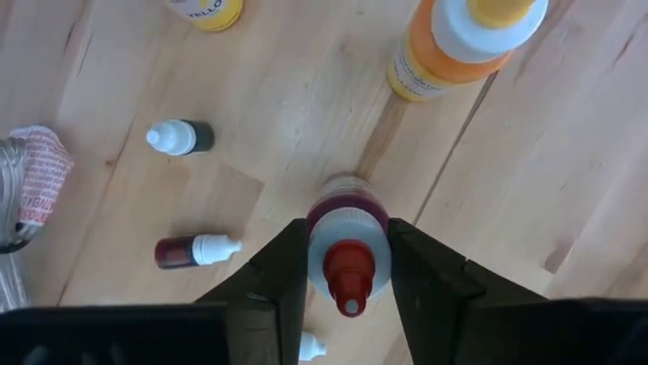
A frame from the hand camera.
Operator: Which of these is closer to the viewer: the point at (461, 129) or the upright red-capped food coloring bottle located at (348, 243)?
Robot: upright red-capped food coloring bottle located at (348, 243)
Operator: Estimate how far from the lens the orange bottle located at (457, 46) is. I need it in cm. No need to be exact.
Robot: 9
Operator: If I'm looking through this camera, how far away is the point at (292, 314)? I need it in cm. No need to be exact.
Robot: 7
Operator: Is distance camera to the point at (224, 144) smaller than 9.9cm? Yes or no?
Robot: No
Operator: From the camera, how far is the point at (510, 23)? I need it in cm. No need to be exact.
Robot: 8
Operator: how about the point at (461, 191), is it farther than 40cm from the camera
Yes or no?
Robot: No
